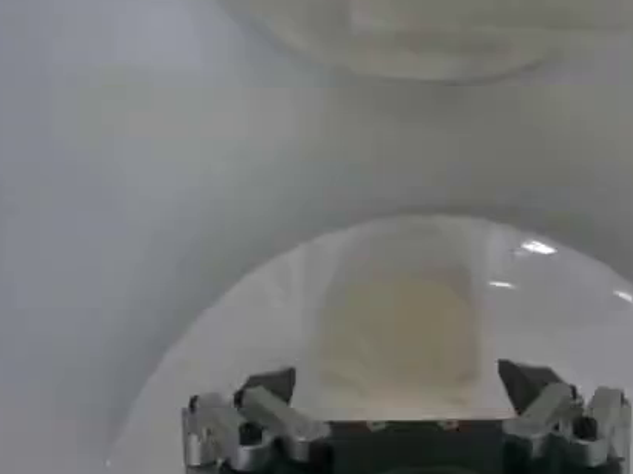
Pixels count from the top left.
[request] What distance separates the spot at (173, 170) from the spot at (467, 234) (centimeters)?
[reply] Estimated: 15.1 centimeters.
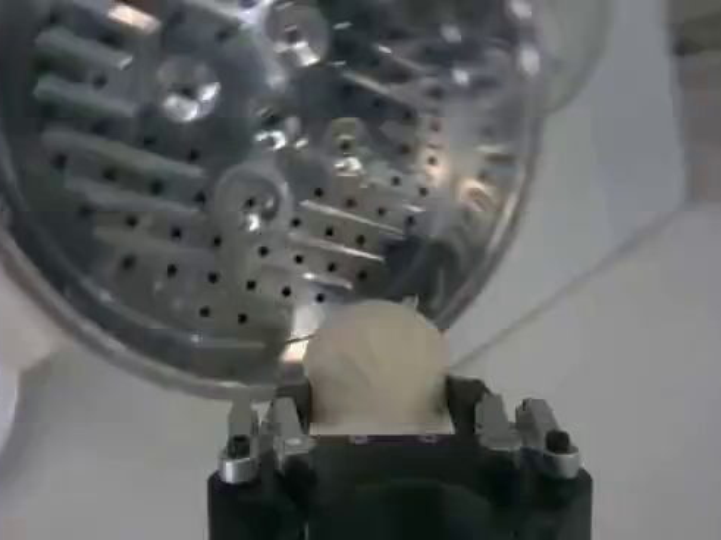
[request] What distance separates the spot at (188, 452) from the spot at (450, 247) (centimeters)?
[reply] Estimated: 32.6 centimeters.
